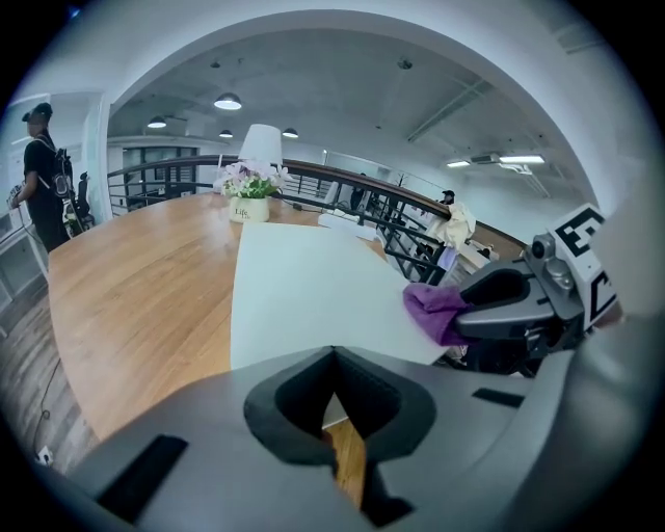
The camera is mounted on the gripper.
### please estimate depth for the spot at pixel [454, 183]
(in m) Digits only.
4.486

### So how far away from us is the spot at pixel [264, 329] in this picture? (in m) Digits only.
0.126

### How far away does the spot at pixel [340, 295] sit from the point where this was shot? (in m) Digits only.
0.168

### I want to know how far the spot at pixel [456, 229] is from the camera. (in m) Digits only.
0.806

### distance camera the spot at pixel [316, 333]
(in m) Digits only.
0.132

### Range to the spot at pixel [409, 304]? (in m) Digits only.
0.168

### Say how far the spot at pixel [454, 183] is from the spot at pixel [456, 229]. (in m) Digits only.
6.025

### If I'm looking through this camera, how far away is the spot at pixel [242, 345]? (in m) Digits only.
0.114

